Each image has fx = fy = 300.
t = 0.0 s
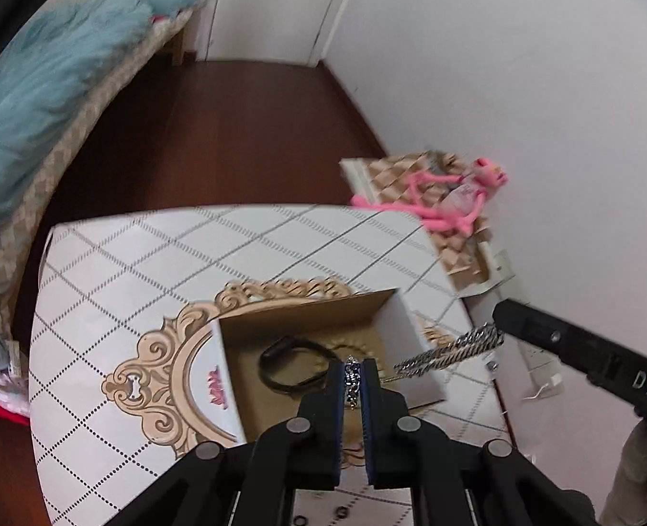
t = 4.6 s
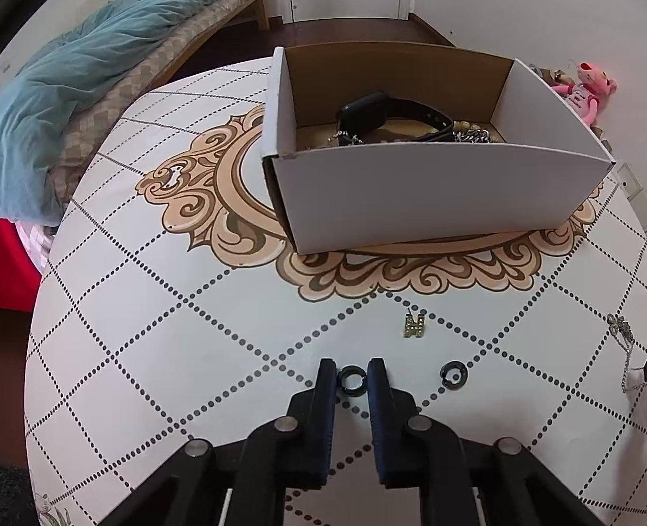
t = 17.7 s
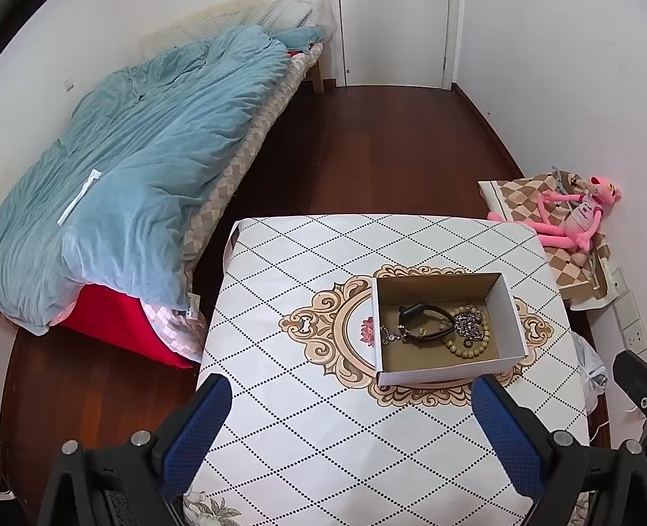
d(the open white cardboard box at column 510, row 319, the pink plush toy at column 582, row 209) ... 25.9 inches
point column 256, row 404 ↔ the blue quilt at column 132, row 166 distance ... 19.0 inches
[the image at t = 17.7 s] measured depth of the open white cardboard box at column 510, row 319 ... 12.2 inches
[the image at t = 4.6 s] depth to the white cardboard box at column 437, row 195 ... 4.8 inches
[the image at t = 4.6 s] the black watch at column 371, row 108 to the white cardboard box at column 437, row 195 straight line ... 3.6 inches
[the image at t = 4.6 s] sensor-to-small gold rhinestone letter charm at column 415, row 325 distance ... 5.3 inches
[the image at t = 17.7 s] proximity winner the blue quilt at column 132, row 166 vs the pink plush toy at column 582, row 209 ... the blue quilt
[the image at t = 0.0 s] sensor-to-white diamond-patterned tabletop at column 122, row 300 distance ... 10.4 inches
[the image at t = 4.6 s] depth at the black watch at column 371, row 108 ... 6.8 inches
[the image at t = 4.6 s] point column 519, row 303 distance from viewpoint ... 5.3 inches
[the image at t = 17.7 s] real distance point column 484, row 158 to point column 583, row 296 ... 40.3 inches
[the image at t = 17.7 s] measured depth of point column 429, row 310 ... 15.5 inches
